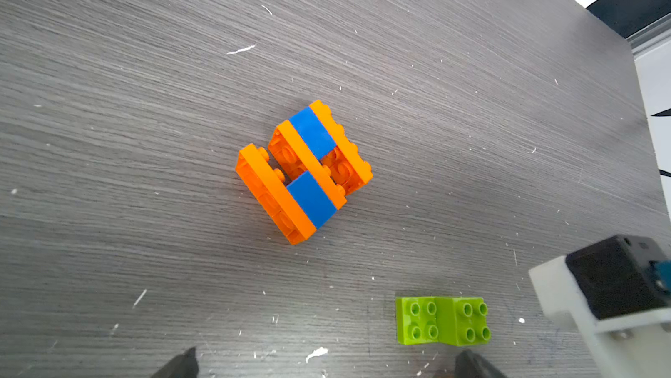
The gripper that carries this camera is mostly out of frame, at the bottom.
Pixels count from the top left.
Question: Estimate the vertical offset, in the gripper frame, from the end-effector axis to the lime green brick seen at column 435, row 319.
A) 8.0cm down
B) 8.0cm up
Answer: A)

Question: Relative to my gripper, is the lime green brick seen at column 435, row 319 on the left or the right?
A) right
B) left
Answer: A)

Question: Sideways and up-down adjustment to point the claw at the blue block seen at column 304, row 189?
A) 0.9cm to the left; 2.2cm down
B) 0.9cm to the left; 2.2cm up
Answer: B)

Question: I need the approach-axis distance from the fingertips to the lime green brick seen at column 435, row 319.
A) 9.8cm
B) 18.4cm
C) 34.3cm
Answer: A)

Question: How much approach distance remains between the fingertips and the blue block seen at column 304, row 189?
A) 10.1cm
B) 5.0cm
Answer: A)

